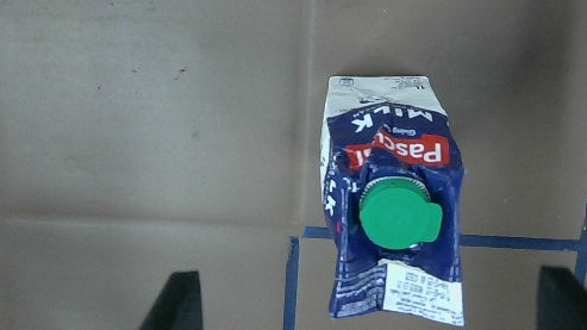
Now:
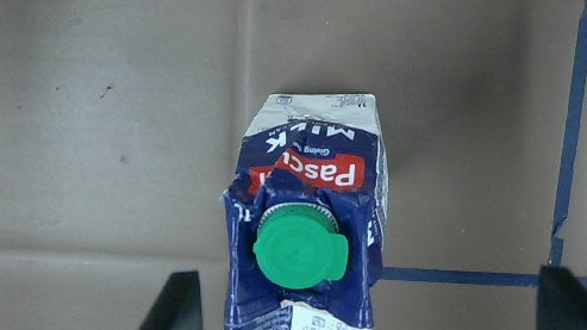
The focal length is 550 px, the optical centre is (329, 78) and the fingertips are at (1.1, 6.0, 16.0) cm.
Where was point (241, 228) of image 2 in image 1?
[349, 198]
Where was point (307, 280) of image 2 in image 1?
[405, 242]
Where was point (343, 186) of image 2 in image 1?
[431, 162]
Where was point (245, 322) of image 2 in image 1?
[352, 277]
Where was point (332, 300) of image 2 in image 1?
[424, 259]
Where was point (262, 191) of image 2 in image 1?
[366, 166]
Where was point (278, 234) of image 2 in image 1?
[381, 203]
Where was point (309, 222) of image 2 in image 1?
[408, 193]
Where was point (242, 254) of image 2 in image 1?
[349, 220]
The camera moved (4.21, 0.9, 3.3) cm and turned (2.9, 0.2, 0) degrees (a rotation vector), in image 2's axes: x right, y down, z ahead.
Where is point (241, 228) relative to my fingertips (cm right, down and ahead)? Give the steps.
In image 1: (349, 198)
Lens distortion: small
With the camera's turn undone = (349, 198) rotated by (-2.9, -0.2, 0) degrees = (347, 227)
Disparity in x = 347 - 241 = 106 px
Pixels from centre = 347 - 329 = 18 px
Depth = (focal length * move right - pixels from centre * move ahead) / disparity = (550 * 4.21 - 18 * 3.3) / 106 = (2315.5 - 59.4) / 106 = 2256.1 / 106 = 21.3 cm
Right of the camera = (x - centre x) * depth / focal length = (241 - 329) * 21.3 / 550 = -3.4 cm
Down from the camera = (y - centre y) * depth / focal length = (228 - 78) * 21.3 / 550 = 5.8 cm
From the fingertips = (right, down, depth) - fingertips = (-3.4, 5.8, 21.3) - (1.1, 6.0, 16.0) = (-4.5, -0.2, 5.3) cm
Between the fingers? no
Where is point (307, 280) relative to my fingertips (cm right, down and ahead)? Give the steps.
In image 1: (405, 242)
Lens distortion: small
With the camera's turn undone = (405, 242) rotated by (-2.9, -0.2, 0) degrees = (404, 273)
Disparity in x = 404 - 307 = 97 px
Pixels from centre = 404 - 329 = 75 px
Depth = (focal length * move right - pixels from centre * move ahead) / disparity = (550 * 4.21 - 75 * 3.3) / 97 = (2315.5 - 247.5) / 97 = 2068 / 97 = 21.3 cm
Right of the camera = (x - centre x) * depth / focal length = (307 - 329) * 21.3 / 550 = -0.9 cm
Down from the camera = (y - centre y) * depth / focal length = (280 - 78) * 21.3 / 550 = 7.8 cm
From the fingertips = (right, down, depth) - fingertips = (-0.9, 7.8, 21.3) - (1.1, 6.0, 16.0) = (-2.0, 1.8, 5.3) cm
Between the fingers? no
